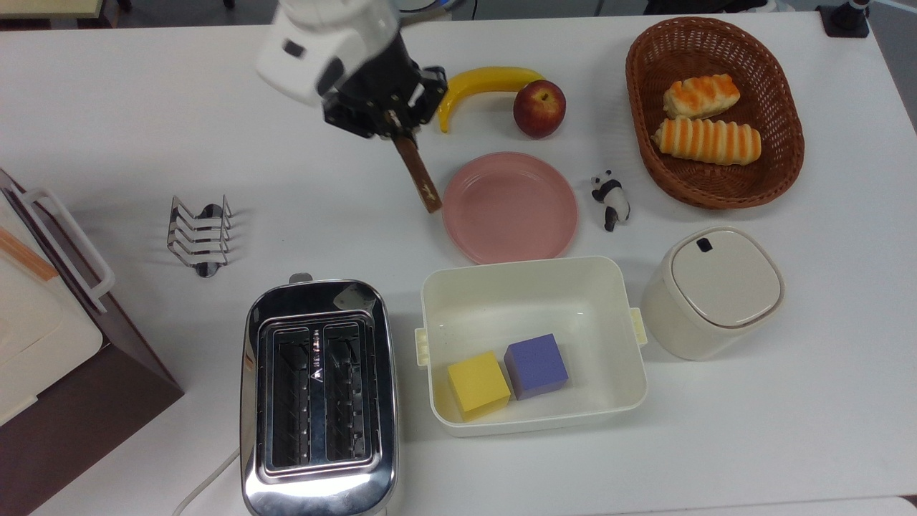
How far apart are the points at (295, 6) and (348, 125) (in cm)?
17.6
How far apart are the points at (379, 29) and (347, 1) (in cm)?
4.2
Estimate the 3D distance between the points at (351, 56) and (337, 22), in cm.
3.3
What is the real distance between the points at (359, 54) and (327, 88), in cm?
3.9
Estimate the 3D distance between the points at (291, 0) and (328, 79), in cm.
6.5
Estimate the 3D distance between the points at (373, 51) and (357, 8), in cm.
4.3
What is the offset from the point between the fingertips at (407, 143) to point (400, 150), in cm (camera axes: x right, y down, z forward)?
-0.7, 1.0, -0.9
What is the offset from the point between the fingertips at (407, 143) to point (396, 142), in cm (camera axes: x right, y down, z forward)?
-1.0, 0.3, -2.4
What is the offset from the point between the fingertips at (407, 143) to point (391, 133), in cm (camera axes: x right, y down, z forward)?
-1.4, -0.3, -4.0
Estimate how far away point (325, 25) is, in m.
0.496
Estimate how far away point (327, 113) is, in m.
0.637
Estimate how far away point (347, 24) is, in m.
0.499
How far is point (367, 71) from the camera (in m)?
0.557
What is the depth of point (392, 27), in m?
0.536
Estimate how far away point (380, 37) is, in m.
0.527
